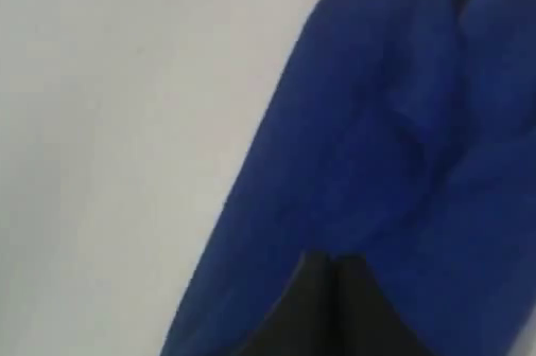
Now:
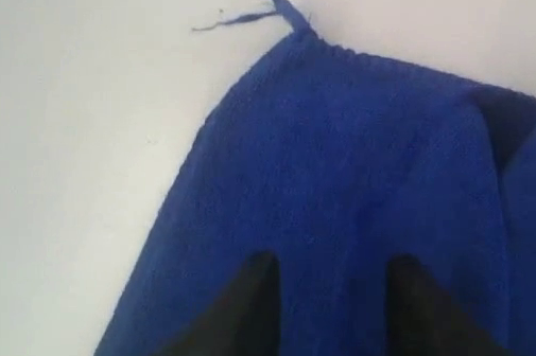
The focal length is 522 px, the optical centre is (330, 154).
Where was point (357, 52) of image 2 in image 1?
out of view
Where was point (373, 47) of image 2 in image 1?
out of view
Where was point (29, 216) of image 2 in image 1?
[214, 69]
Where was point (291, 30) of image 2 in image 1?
out of view
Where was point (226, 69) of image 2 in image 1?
out of view
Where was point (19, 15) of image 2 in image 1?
out of view
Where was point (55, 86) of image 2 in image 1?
[227, 6]
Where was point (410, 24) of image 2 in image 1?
out of view
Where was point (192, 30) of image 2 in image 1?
out of view
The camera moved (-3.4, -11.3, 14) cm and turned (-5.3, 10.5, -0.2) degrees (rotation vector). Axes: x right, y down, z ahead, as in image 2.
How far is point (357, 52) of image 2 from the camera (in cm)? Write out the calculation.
Same point in image 1: out of view, so can't triangulate
Depth ≈ 19.1 cm
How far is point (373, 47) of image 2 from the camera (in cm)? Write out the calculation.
Same point in image 1: out of view, so can't triangulate
Depth ≈ 19.1 cm
